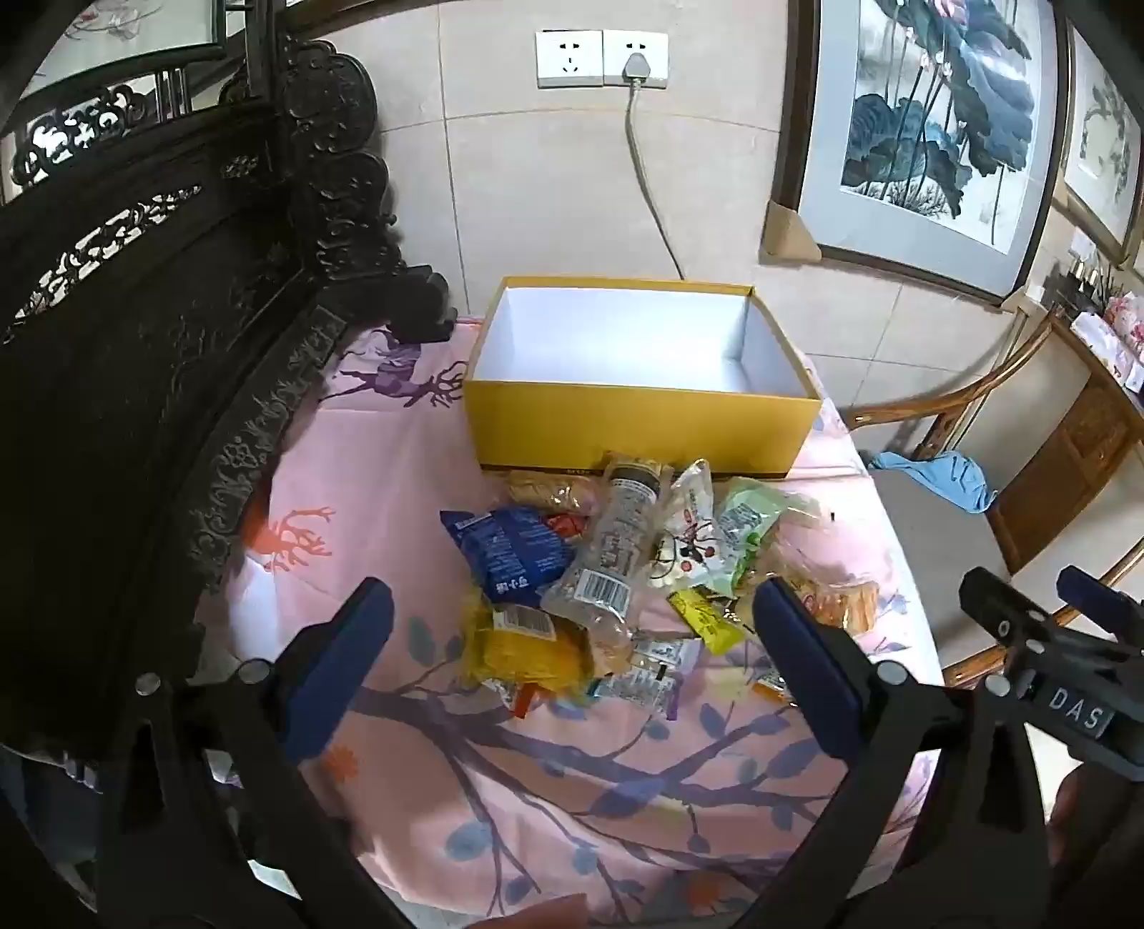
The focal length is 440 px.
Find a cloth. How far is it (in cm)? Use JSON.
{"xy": [935, 475], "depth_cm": 73.3}
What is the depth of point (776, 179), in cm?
50.5
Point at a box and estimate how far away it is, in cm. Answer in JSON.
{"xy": [581, 369], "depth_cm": 57.2}
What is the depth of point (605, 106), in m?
0.449
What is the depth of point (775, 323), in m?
0.449
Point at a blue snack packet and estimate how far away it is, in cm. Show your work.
Location: (514, 556)
Opposite edges: (472, 571), (545, 524)
Size in the image = √((545 - 472)² + (571 - 524)²) = 87 px
Actual size ≈ 7.4 cm
Distance from the camera = focal length · actual size / size in the image = 440 · 7.4 / 87 = 37.4 cm
